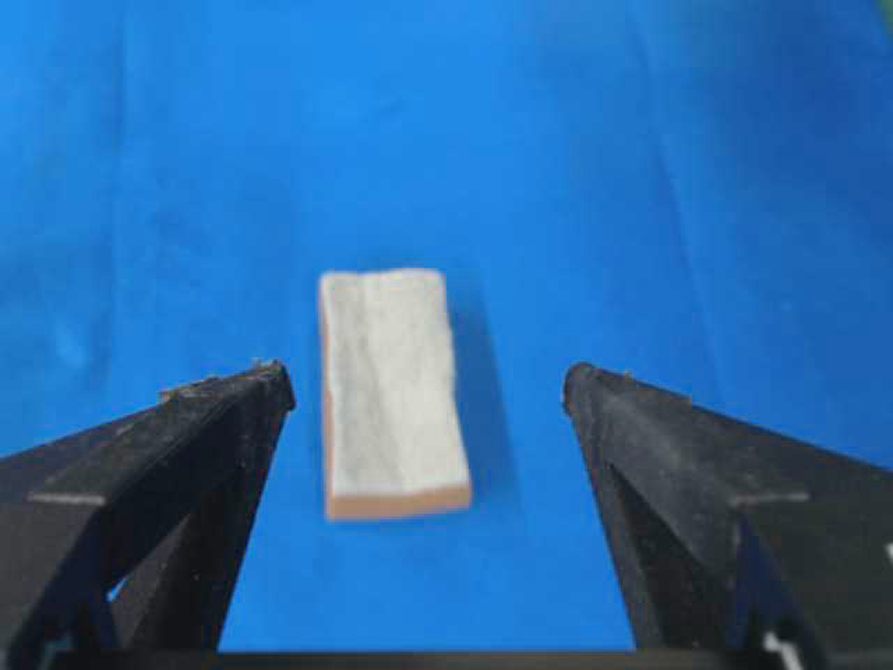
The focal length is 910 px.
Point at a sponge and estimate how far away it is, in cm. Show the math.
Pixel: (392, 392)
Endpoints: (390, 270), (399, 517)
Span in pixels = √((399 − 390)² + (517 − 270)²) = 247 px
Actual span ≈ 11.2 cm
Depth = focal length × actual span / span in pixels = 910 × 11.2 / 247 = 41.3 cm
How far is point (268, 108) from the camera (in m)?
0.493
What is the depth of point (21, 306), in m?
0.420
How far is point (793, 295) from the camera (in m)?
0.460
